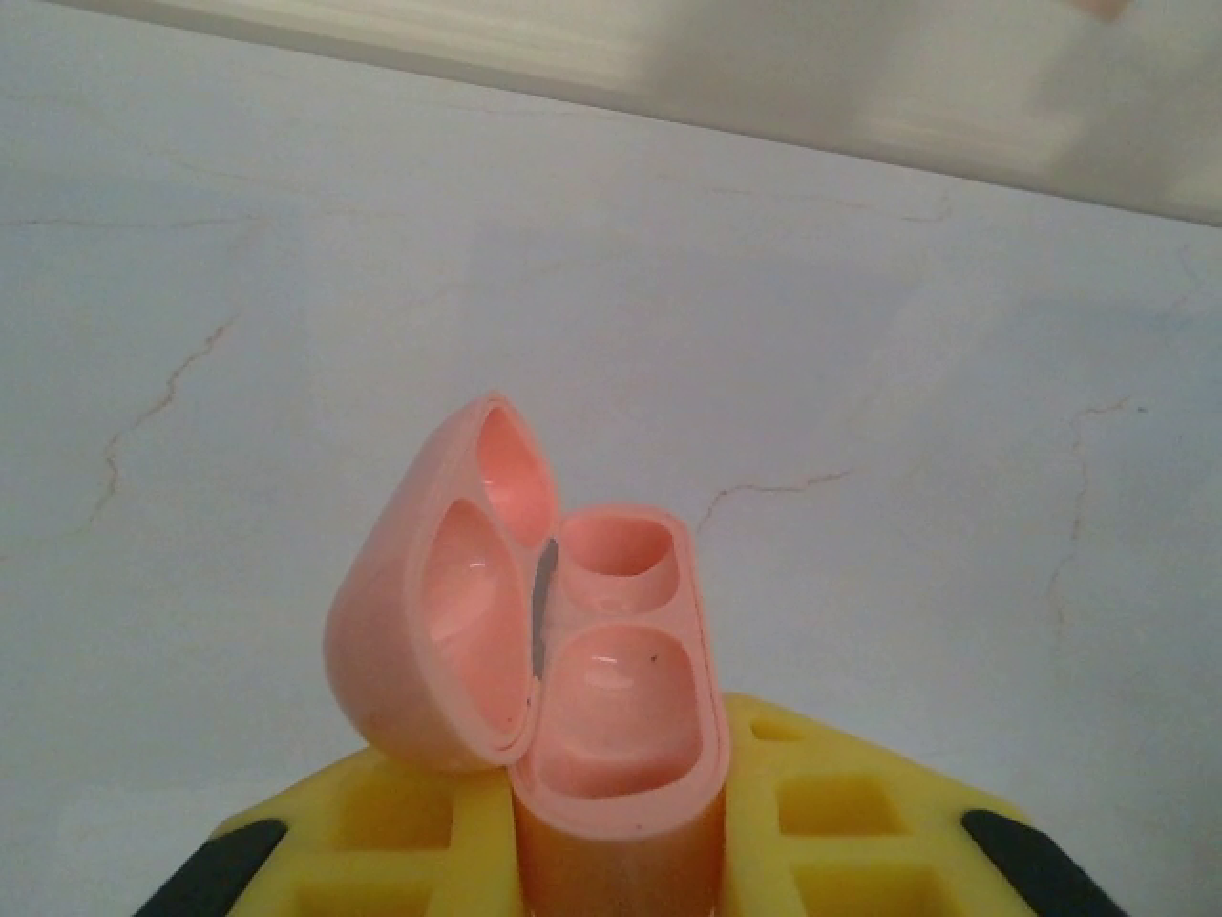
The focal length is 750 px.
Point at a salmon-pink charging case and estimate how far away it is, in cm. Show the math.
Pixel: (613, 744)
Edges: (393, 497), (721, 833)
Apparent span = sqrt((721 - 393)**2 + (833 - 497)**2) = 470 px
Actual span ~ 4.5 cm
Distance from the camera = focal length * actual span / apparent span = 750 * 4.5 / 470 = 7.2 cm
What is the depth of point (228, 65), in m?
0.395
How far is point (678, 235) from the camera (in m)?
0.414
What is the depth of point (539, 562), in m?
0.096
